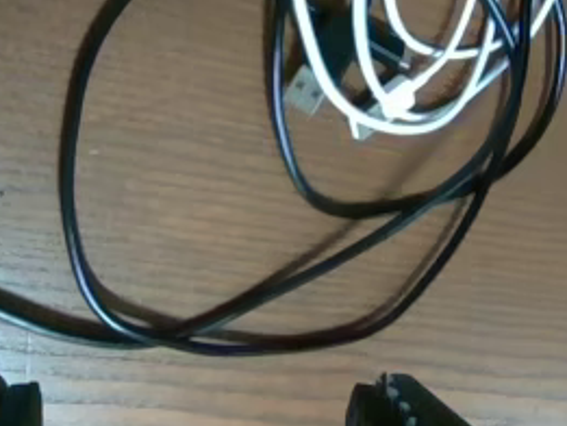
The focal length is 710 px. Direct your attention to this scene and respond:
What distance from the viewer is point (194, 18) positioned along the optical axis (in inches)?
8.76

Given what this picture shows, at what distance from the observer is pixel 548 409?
356 millimetres

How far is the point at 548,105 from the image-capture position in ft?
1.014

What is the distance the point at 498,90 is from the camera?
0.296m

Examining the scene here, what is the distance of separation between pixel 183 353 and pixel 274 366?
39mm

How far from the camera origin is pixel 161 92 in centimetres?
22.3

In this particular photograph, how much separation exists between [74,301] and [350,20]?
0.134 m

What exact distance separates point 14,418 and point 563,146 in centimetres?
28.2

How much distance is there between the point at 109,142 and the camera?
218 millimetres

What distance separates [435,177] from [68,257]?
5.82 inches

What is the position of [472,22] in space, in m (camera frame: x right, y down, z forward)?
(0.073, -0.074, 0.281)

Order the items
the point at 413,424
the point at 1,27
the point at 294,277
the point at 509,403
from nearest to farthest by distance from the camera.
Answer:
the point at 413,424 < the point at 1,27 < the point at 294,277 < the point at 509,403

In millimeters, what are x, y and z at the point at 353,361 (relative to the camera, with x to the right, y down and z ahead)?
(26, 58, 289)

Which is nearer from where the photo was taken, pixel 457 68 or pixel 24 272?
pixel 24 272

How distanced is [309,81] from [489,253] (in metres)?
0.119

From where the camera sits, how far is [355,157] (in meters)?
0.267

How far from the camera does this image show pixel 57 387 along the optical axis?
22.8 centimetres

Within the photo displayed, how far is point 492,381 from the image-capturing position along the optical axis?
0.332 meters

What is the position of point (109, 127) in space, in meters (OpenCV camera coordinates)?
(-0.055, -0.027, 0.217)

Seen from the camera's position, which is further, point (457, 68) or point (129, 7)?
point (457, 68)

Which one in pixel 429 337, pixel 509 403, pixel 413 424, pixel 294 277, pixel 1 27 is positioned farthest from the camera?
pixel 509 403

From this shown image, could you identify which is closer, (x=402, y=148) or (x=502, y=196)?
(x=402, y=148)

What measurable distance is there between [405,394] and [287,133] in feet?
0.547
